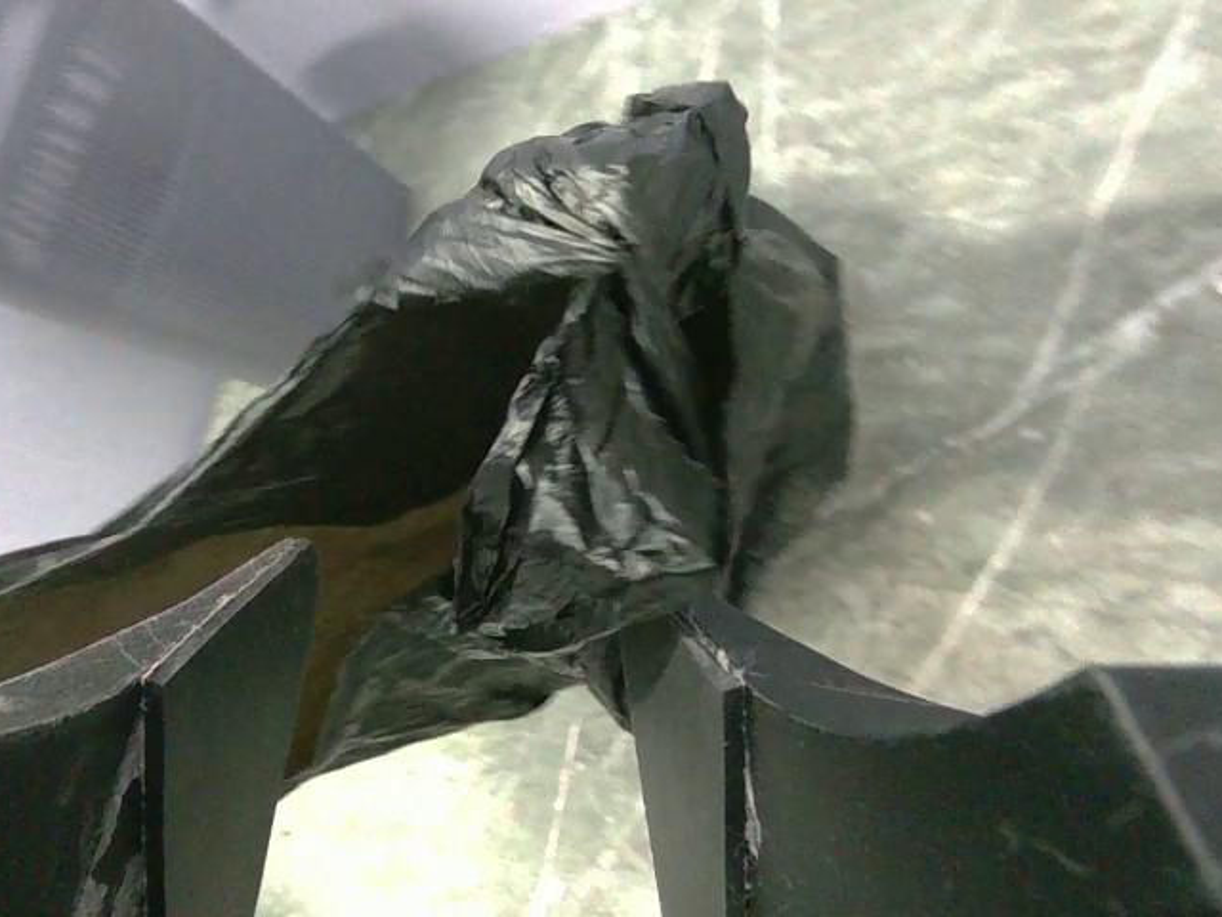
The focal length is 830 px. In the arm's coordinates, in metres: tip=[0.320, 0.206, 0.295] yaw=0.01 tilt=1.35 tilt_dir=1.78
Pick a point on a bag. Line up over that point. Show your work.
Bag: at (547, 447)
Spot straight below the gripper: (933, 701)
Error right in the picture: about 0.041 m, after correcting for the viewing angle (in raw pixels, the point is left of the landing spot)
Error up in the picture: about 0.001 m
Picture right, in the arm's axes = (cos(yaw), sin(yaw)) = (cos(0.01), sin(0.01)) = (1.000, 0.010)
Picture up, in the arm's axes = (-sin(yaw), cos(yaw)) = (-0.010, 1.000)
Move = error right * picture right + error up * picture up = 0.041 * (1.000, 0.010) + 0.001 * (-0.010, 1.000) = (0.041, 0.001) m
Target = tip + move = (0.320, 0.206) + (0.041, 0.001) = (0.361, 0.207) m
Length of the move = sqrt(0.041^2 + 0.001^2) = 0.041 m
Lined up already (within 0.02 m)? 0.041 >= 0.02, so no
